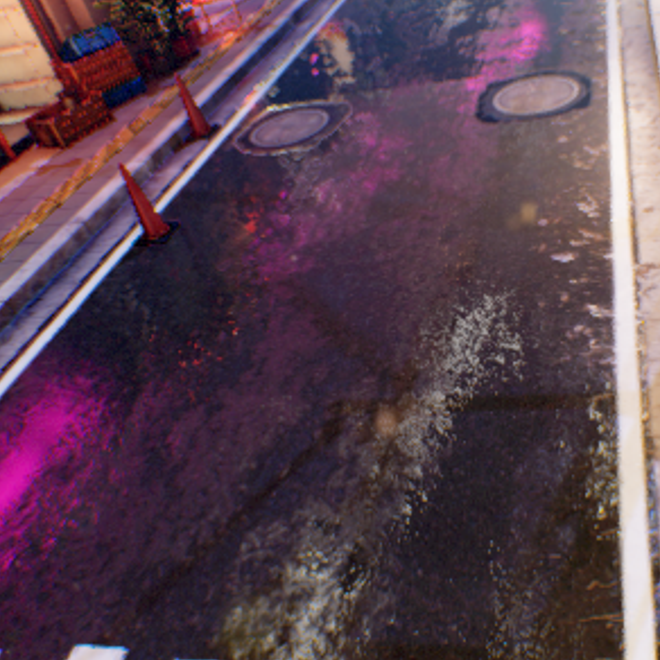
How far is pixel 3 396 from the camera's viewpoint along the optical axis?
21.9ft

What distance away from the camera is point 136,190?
7.87m

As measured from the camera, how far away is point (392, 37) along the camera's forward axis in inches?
457

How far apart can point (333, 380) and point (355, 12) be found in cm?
1000

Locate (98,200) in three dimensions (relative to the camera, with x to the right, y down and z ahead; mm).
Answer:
(-2547, -1511, 8903)

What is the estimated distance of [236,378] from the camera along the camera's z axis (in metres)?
5.89

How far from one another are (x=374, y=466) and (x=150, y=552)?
1.45m

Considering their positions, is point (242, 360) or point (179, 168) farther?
point (179, 168)

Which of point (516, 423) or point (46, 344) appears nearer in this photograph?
point (516, 423)

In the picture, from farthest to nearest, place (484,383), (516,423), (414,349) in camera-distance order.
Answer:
(414,349)
(484,383)
(516,423)

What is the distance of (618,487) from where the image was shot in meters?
3.98

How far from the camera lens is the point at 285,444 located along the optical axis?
515 cm

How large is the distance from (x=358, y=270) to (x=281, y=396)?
5.15ft

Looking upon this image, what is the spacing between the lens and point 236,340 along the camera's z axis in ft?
20.6

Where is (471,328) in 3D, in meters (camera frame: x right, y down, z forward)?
(1.11, -0.01, 5.46)

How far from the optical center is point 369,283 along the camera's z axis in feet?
20.8

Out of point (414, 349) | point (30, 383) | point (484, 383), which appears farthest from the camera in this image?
point (30, 383)

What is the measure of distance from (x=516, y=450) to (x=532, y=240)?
236 cm

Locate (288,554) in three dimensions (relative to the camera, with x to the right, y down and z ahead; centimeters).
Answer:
(-20, 131, 443)

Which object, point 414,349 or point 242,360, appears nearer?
point 414,349

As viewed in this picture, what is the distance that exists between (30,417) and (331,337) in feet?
8.03

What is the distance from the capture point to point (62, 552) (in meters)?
5.05

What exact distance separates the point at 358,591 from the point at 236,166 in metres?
6.27
